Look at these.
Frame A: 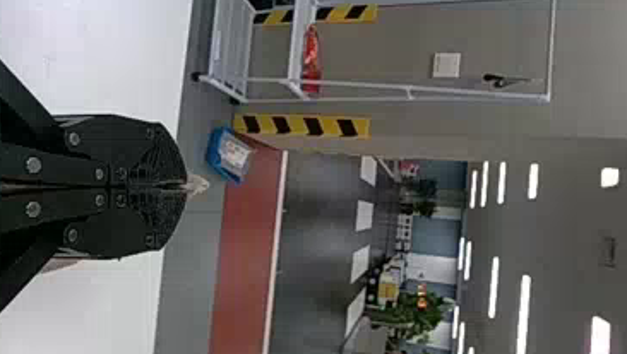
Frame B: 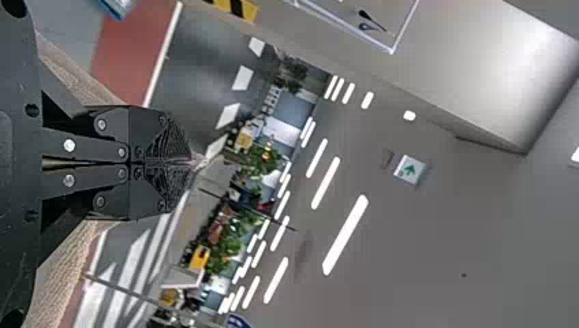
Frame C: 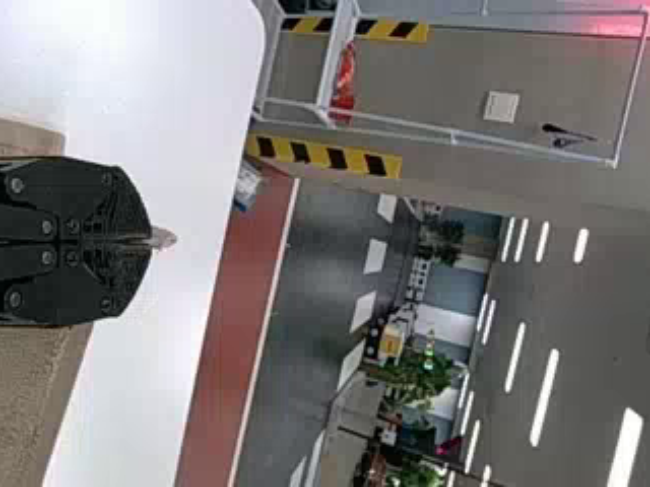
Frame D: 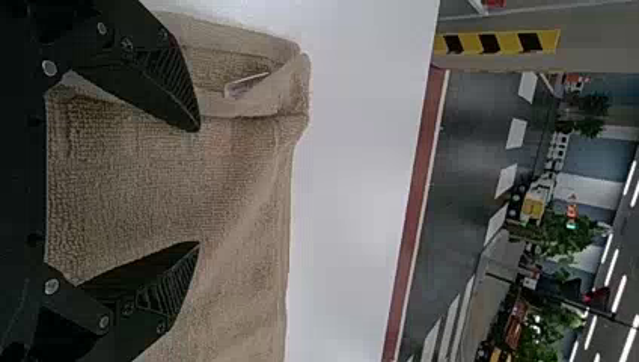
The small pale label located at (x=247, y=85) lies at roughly 0.24 metres from the camera.
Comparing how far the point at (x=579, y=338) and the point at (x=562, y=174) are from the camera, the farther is the point at (x=562, y=174).
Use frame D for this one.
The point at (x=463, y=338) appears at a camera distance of 6.16 metres.
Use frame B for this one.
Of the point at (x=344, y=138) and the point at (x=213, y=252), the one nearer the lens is the point at (x=344, y=138).
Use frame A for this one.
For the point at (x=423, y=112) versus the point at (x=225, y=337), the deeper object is the point at (x=225, y=337).
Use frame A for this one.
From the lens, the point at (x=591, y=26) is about 1.69 metres away.
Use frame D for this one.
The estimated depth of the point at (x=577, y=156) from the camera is 11.45 metres.
